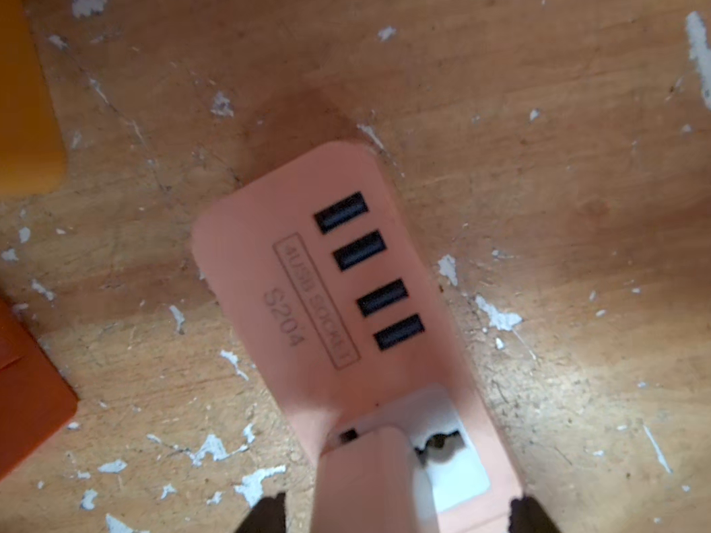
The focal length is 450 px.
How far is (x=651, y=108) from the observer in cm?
12.3

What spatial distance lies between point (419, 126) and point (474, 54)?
0.023 m

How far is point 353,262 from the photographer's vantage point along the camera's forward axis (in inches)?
4.23

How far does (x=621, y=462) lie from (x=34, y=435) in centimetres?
18.4

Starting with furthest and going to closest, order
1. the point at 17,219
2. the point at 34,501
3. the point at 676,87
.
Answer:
1. the point at 34,501
2. the point at 17,219
3. the point at 676,87

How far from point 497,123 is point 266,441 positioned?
0.121 m

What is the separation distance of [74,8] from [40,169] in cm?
4.1

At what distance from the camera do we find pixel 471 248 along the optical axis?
136 millimetres

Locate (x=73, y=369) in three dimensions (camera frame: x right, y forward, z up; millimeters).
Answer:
(-90, 154, -31)

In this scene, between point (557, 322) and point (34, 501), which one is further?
point (34, 501)

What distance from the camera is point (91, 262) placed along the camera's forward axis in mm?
144

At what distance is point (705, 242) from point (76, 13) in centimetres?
19.0

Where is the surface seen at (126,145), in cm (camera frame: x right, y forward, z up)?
(-6.5, 13.5, 3.3)

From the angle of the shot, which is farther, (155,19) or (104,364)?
(104,364)

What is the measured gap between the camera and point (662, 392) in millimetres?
143

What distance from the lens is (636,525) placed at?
15.6 cm

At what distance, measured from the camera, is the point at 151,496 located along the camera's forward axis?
0.538ft

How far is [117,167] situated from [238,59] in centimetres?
4.6

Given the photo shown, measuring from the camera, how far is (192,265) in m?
0.142

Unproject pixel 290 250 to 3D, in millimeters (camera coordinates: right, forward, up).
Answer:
(-15, 108, 4)

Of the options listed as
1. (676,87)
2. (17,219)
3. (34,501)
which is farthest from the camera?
(34,501)

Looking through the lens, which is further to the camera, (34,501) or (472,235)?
(34,501)

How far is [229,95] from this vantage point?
13.0 centimetres
